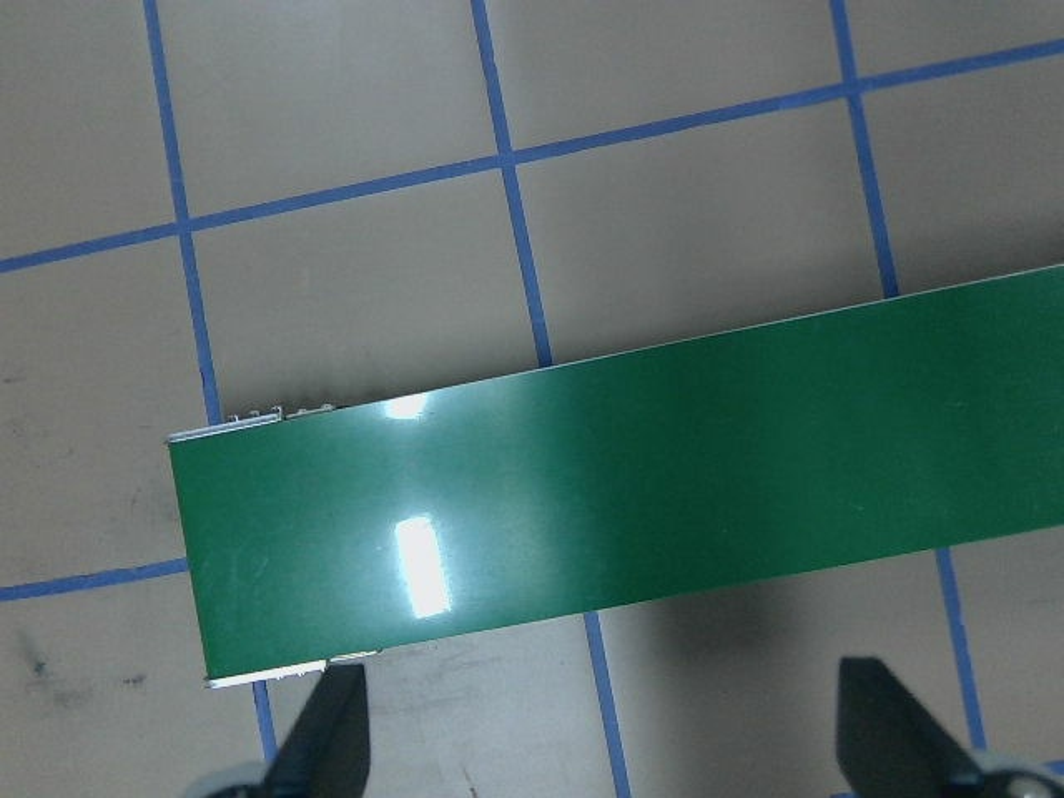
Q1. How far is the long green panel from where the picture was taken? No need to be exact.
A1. Around 0.45 meters.

